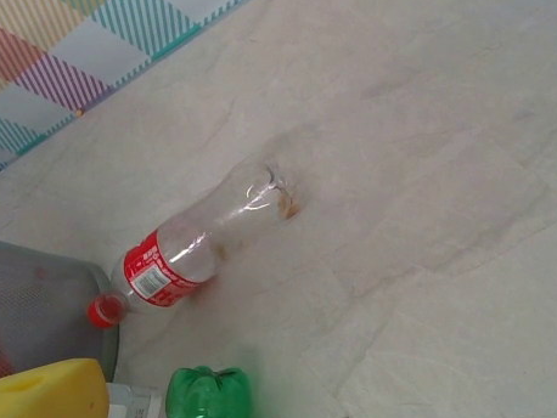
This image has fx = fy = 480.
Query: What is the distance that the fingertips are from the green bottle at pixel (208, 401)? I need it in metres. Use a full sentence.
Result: The green bottle at pixel (208, 401) lies roughly 0.266m from the fingertips.
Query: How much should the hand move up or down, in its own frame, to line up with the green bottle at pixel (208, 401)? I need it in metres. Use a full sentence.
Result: The gripper's vertical error to the green bottle at pixel (208, 401), expressed in its own frame, is 0.192m down.
